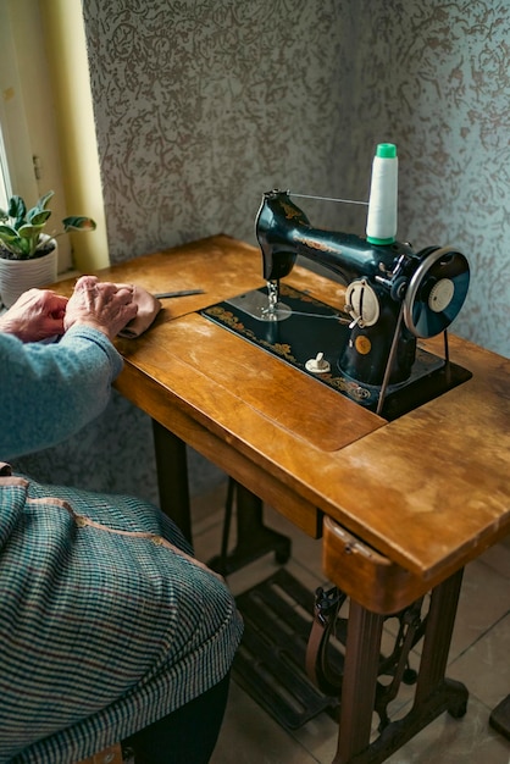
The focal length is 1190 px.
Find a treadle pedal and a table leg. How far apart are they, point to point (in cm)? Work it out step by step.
Treadle pedal: pixel (281, 651), depth ≈ 235.2 cm
Table leg: pixel (172, 477), depth ≈ 234.3 cm
Offset in the image plane ≈ 40.4 cm
Depth offset = 235.2 - 234.3 = 0.9 cm
Total distance = √(offset in the image plane² + depth offset²) = √(40.4² + 0.9²) = 40.4 cm
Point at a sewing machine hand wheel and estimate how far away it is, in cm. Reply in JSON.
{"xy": [436, 292], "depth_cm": 180.6}
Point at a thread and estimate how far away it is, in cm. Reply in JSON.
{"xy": [383, 195], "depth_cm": 182.2}
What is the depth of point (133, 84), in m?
2.26
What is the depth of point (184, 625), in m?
1.82
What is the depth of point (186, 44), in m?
2.30
